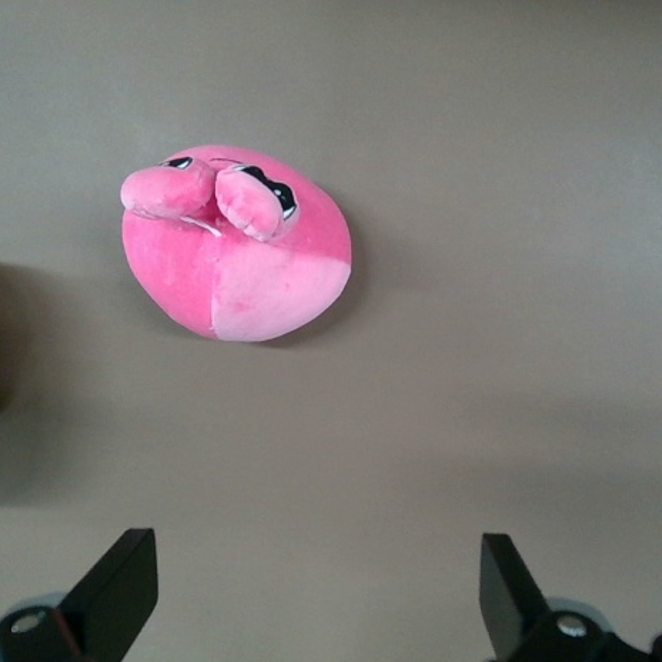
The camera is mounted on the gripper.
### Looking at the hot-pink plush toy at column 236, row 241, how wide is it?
0.183 m

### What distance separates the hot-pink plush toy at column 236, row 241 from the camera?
0.400 m

